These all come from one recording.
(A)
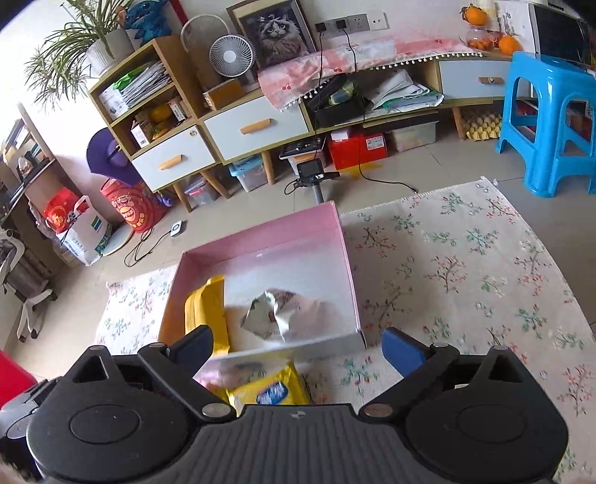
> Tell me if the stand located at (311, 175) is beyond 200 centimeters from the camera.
nope
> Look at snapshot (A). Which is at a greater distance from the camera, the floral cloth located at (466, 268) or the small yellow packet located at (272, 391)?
the floral cloth
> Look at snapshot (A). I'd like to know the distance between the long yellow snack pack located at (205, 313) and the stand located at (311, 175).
70.7 centimeters
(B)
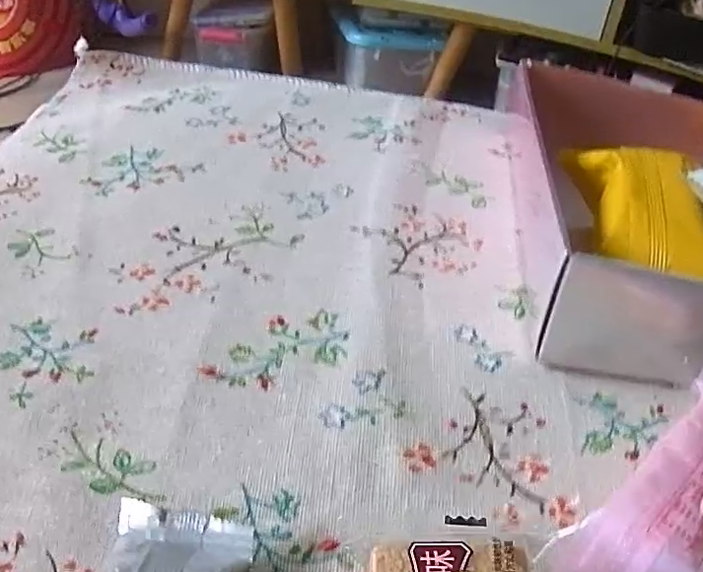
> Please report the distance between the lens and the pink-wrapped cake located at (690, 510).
17.1 centimeters
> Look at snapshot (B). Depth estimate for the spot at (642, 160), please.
28.7 centimeters
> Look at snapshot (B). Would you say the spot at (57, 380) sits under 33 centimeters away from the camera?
yep
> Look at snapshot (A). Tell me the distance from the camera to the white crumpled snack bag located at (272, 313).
28.5 centimeters
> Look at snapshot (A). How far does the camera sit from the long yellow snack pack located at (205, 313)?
31.6 centimeters
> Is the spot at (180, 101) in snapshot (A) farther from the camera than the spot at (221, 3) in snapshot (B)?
nope
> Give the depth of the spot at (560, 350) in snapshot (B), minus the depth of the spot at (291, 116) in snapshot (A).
-66.8 centimeters
